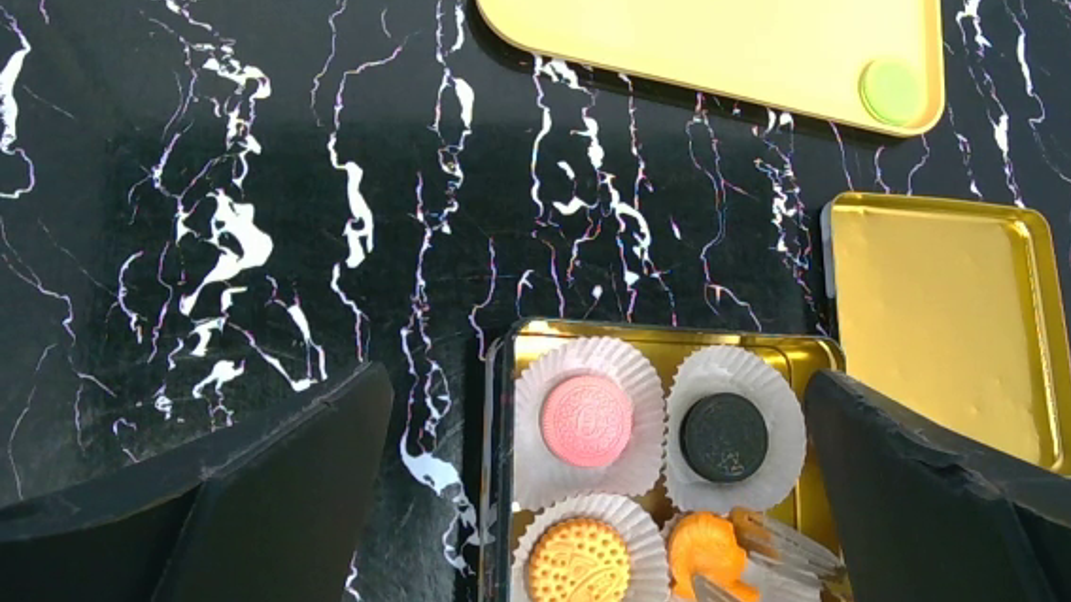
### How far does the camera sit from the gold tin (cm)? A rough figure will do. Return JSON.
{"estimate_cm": 36}

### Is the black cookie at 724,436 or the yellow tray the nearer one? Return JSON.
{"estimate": "black cookie"}

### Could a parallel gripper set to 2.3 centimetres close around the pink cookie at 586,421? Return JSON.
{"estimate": false}

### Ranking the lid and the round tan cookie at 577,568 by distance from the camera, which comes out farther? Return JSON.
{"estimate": "lid"}

